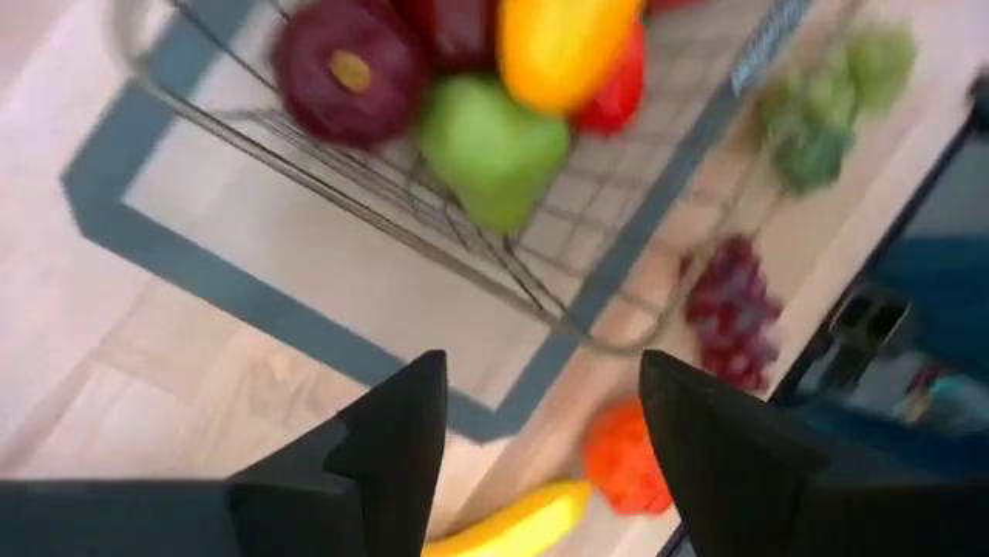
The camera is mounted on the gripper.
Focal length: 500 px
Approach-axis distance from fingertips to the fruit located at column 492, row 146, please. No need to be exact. roughly 14 cm
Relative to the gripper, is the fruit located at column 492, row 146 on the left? yes
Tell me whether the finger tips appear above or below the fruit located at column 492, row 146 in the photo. below
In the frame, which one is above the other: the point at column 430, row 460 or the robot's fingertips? the robot's fingertips
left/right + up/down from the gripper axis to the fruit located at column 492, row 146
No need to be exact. left: 1 cm and up: 4 cm
